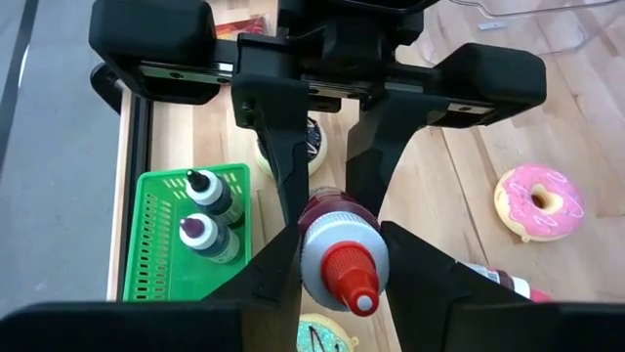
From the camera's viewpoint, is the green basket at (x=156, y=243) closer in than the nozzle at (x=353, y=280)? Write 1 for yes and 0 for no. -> 0
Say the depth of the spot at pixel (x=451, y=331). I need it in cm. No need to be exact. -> Its depth is about 6 cm.
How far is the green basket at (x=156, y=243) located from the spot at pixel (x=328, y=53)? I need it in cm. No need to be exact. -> That's roughly 29 cm.
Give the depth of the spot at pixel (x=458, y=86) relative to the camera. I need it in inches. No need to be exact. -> Close to 6 in.
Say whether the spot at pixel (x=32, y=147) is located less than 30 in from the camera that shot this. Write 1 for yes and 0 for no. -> 0
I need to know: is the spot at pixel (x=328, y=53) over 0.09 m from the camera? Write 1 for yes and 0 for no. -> 1
